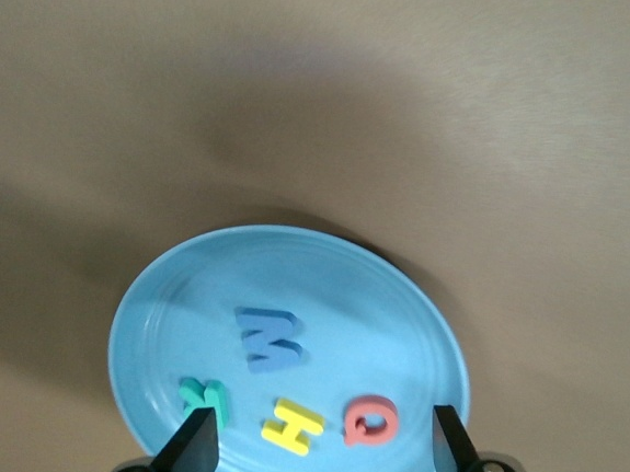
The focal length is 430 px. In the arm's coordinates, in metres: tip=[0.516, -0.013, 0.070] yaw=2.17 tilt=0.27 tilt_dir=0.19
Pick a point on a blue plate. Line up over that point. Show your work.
Blue plate: pixel (330, 283)
Going straight down, the gripper lands at: (345, 325)
Gap right in the picture ≈ -0.007 m
Gap up in the picture ≈ 0.025 m
Picture right, in the arm's axes = (cos(yaw), sin(yaw)) = (cos(2.17), sin(2.17)) = (-0.564, 0.826)
Picture up, in the arm's axes = (-sin(yaw), cos(yaw)) = (-0.826, -0.564)
Move = gap right × picture right + gap up × picture up = -0.007 × (-0.564, 0.826) + 0.025 × (-0.826, -0.564) = (-0.017, -0.020) m
New position = tip + move = (0.516, -0.013) + (-0.017, -0.020) = (0.499, -0.033) m
Length of the move = √((-0.017)² + (-0.020)²) = 0.026 m
Lined up to begin with (within 0.02 m)? 0.026 ≥ 0.02, so no
